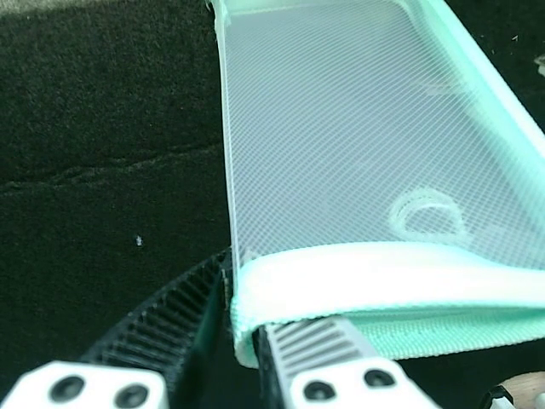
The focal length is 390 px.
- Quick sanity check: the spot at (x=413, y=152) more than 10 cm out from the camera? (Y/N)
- Y
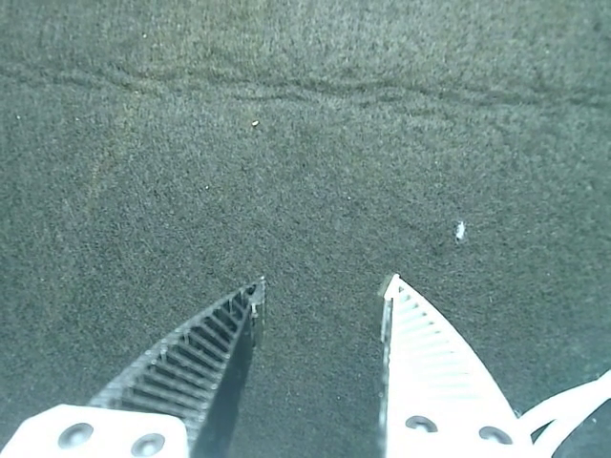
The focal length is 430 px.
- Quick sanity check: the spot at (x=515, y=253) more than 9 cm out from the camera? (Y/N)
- Y
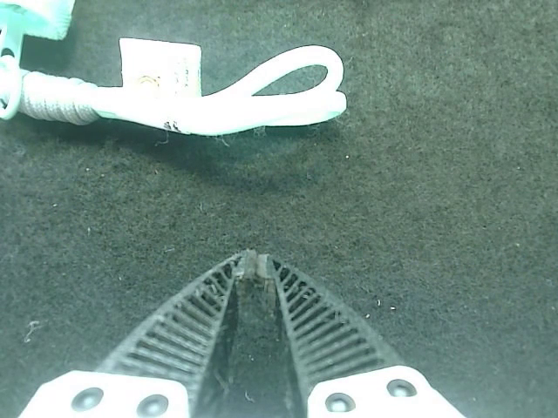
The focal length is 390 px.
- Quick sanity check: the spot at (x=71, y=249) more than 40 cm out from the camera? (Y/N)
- N
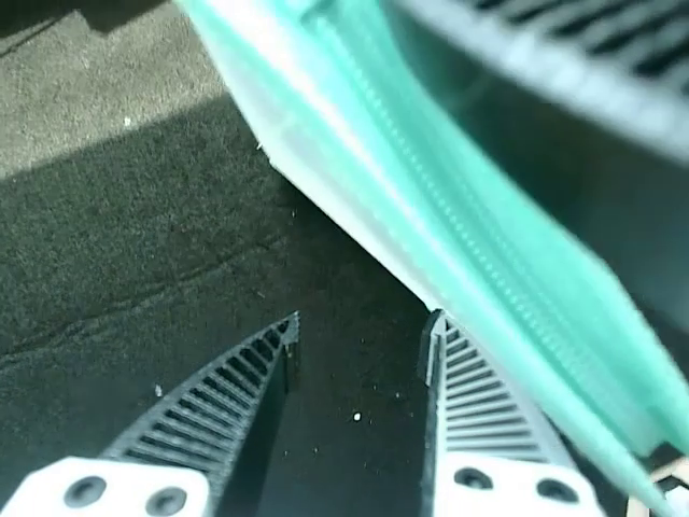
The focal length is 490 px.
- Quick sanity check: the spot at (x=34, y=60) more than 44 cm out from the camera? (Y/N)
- N
